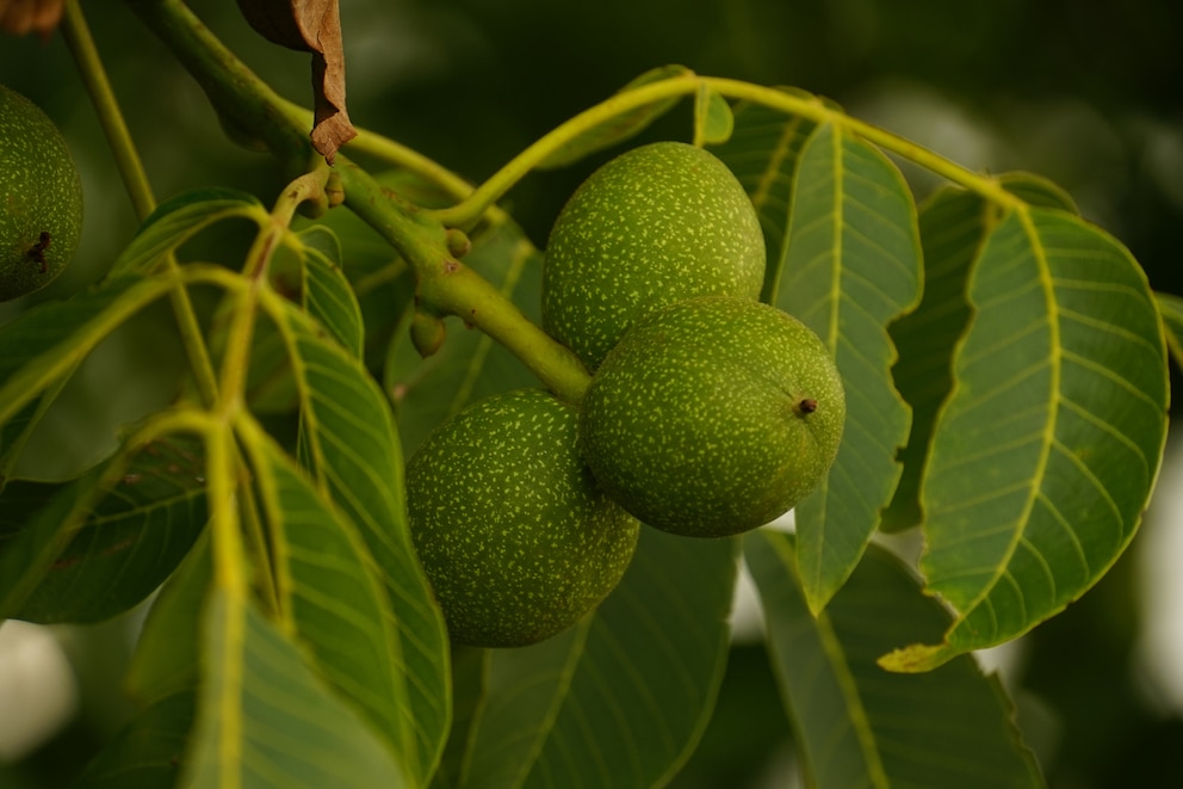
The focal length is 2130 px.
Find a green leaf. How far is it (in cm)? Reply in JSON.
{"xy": [850, 321], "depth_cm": 42.0}
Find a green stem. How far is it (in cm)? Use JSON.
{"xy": [460, 285], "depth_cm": 40.3}
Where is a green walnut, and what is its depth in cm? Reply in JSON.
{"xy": [713, 415], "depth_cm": 36.8}
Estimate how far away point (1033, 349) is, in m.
0.428
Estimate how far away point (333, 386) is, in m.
0.345
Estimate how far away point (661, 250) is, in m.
0.404
